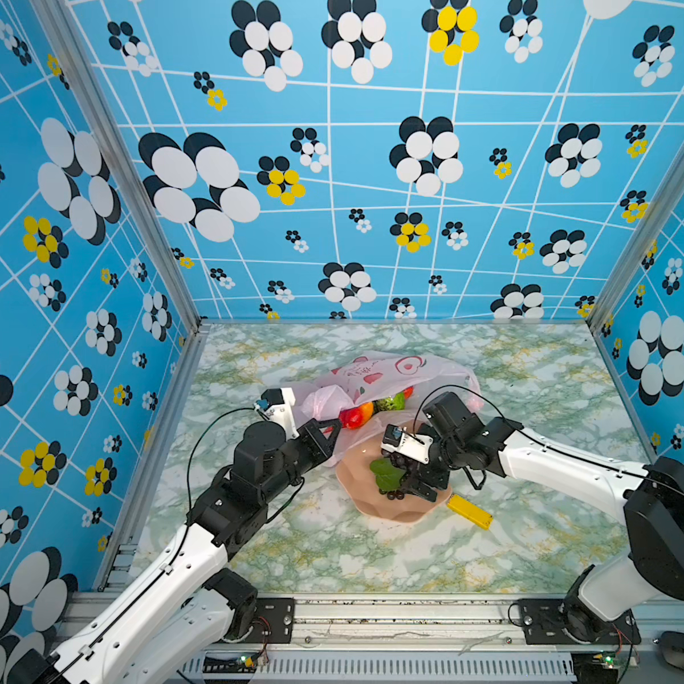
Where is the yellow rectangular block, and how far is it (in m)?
(476, 514), 0.868 m
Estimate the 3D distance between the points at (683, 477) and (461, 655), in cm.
49.7
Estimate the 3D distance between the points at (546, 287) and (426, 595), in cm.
84.5
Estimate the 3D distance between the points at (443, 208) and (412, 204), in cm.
7.2
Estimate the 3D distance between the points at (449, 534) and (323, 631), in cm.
29.6
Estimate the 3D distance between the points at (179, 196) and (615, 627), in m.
1.237
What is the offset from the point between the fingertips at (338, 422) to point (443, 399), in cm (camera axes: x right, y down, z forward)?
17.6, -4.7, -6.8
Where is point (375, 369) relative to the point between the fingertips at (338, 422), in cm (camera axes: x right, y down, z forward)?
6.9, -9.0, 17.6
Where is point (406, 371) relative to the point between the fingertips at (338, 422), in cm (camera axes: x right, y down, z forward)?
13.5, -8.7, 15.1
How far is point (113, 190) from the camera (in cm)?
89.6
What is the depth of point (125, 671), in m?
0.440
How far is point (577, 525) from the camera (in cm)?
85.9
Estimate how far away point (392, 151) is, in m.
0.903
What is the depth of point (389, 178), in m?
0.939
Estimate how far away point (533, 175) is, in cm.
94.2
